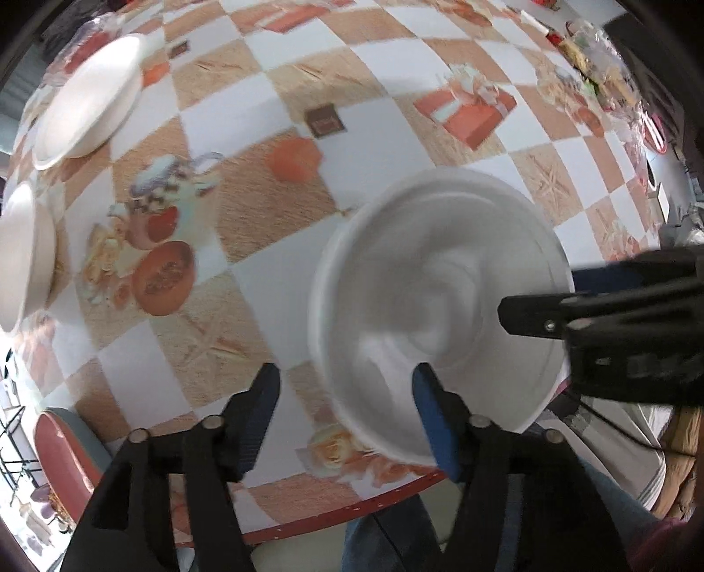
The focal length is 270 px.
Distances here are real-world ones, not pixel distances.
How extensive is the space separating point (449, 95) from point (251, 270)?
188 mm

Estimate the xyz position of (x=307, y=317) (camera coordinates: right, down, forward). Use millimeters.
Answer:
(-21, 10, 147)

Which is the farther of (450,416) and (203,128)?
(203,128)

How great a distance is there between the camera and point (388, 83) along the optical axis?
14.5 centimetres

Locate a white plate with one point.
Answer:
(88, 101)

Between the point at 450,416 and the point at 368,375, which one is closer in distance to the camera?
the point at 450,416

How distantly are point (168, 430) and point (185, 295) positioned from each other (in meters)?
0.097

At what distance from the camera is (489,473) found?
0.170ft

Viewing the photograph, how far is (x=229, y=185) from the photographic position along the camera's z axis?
14.1cm

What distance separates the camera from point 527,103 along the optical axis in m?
0.155

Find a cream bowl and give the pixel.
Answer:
(27, 255)

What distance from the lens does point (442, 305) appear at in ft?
0.489

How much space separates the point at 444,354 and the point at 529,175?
0.151 meters

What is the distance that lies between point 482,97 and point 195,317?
10.32 inches

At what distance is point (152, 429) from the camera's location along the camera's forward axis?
0.140 m

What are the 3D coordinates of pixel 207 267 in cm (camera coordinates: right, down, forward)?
(-8.0, -1.8, 14.2)

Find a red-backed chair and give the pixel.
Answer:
(62,453)

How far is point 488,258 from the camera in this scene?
14.2 centimetres

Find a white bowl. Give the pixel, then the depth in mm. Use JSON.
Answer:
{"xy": [440, 308], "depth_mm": 149}

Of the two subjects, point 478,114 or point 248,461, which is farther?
point 478,114

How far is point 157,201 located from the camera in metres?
0.137
